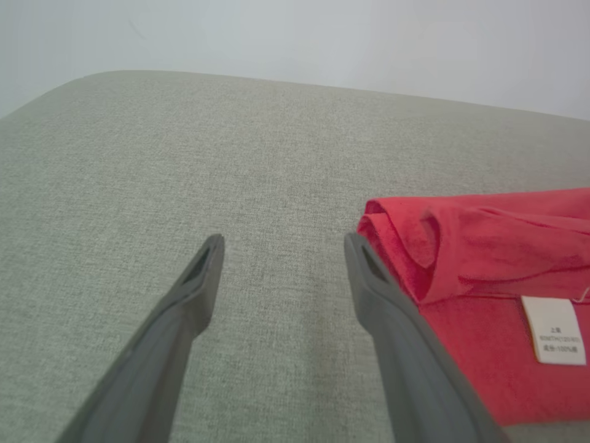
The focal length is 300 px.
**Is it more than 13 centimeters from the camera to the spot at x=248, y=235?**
yes

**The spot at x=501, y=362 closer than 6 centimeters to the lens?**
no

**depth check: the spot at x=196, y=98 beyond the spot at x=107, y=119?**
yes

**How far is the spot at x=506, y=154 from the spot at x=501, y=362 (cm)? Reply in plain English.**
The vector from the spot at x=506, y=154 to the spot at x=501, y=362 has a length of 21.0 centimeters.

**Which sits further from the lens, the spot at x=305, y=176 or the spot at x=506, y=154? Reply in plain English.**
Measured from the camera, the farther of the spot at x=506, y=154 and the spot at x=305, y=176 is the spot at x=506, y=154.

